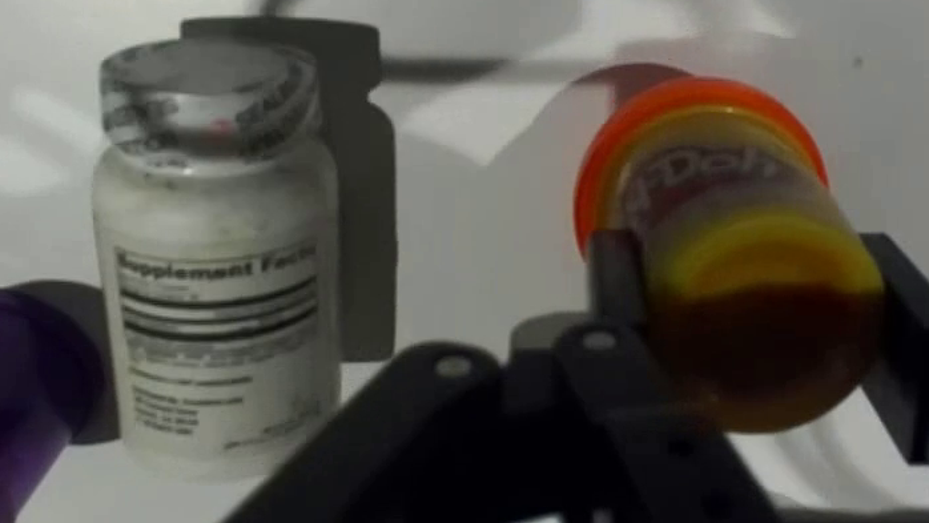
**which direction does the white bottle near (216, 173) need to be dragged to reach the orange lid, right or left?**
right

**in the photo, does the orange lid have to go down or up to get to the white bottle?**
down

